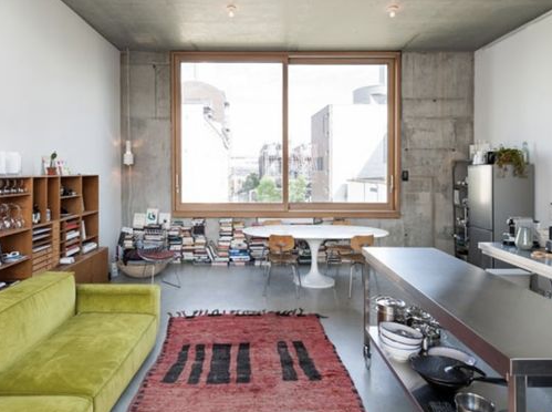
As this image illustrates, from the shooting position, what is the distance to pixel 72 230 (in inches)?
186

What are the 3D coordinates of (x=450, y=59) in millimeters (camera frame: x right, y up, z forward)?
(2954, 2490, 7207)

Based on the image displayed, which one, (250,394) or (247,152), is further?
(247,152)

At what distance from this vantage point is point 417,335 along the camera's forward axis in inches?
115

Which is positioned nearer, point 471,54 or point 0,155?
point 0,155

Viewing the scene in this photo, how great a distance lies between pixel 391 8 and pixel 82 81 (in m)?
4.07

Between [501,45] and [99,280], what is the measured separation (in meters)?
6.58

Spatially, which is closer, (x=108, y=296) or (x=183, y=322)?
(x=108, y=296)

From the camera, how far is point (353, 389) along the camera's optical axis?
3.00 m

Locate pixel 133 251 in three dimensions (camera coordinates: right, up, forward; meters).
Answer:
(-2.16, -0.69, 6.34)

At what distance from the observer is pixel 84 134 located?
5.55 meters

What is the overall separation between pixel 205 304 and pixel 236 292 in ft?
1.86

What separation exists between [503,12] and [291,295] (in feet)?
14.8

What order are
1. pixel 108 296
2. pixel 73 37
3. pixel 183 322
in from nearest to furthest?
pixel 108 296 → pixel 183 322 → pixel 73 37

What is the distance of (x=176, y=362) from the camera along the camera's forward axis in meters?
3.40

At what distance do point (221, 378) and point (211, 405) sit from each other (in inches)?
15.3

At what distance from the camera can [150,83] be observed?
275 inches

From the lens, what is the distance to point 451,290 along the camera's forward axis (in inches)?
91.9

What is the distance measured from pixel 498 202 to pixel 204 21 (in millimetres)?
4623

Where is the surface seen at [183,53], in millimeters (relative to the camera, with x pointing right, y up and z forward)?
(-1567, 2558, 6985)

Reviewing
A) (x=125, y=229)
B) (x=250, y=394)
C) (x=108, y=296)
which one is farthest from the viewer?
(x=125, y=229)

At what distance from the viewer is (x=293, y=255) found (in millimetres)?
5537

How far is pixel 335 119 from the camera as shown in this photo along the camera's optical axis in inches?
286
